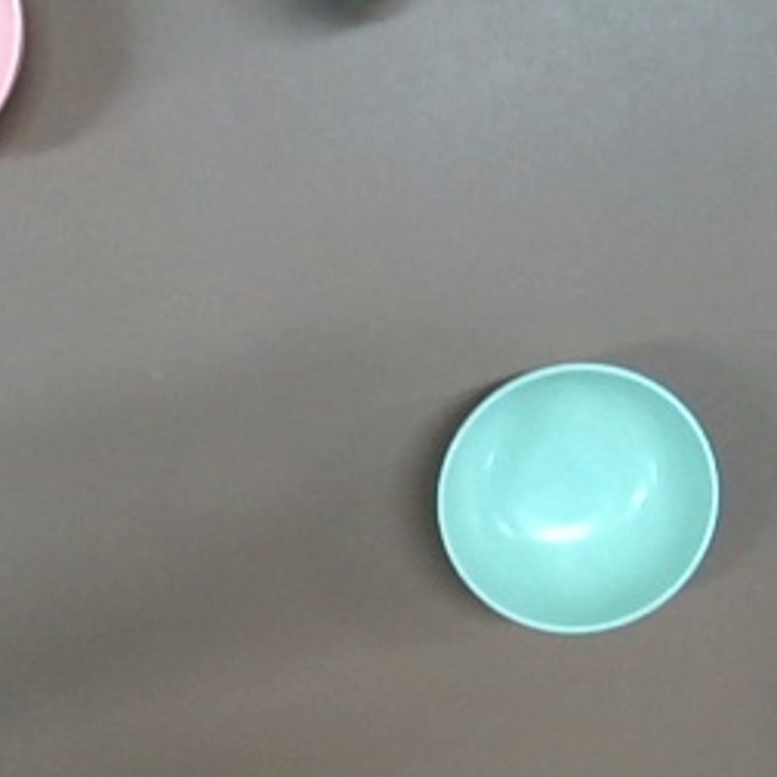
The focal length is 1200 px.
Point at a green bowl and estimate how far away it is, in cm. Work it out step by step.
Position in the image: (581, 482)
Endpoints: (439, 499), (716, 499)
Size in the image = 716 - 439 = 277 px
True size ≈ 13.7 cm
Distance = focal length * true size / size in the image = 1200 * 13.7 / 277 = 59.4 cm
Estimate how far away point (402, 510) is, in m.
0.64
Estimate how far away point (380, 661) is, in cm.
66.0
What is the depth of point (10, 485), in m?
0.64
